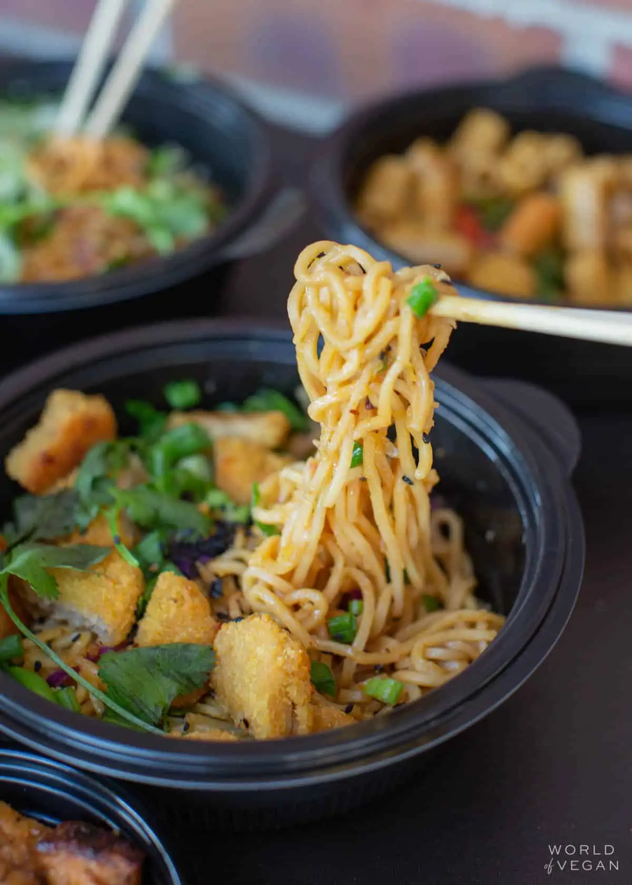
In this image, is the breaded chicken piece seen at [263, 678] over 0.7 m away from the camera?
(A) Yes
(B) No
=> B
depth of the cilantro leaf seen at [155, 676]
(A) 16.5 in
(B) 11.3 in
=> A
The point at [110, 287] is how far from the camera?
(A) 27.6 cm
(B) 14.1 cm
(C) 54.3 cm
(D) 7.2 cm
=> C
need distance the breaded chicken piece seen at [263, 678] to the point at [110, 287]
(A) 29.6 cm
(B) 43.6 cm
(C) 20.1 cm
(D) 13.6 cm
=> C
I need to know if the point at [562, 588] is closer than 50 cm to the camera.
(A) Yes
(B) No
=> A
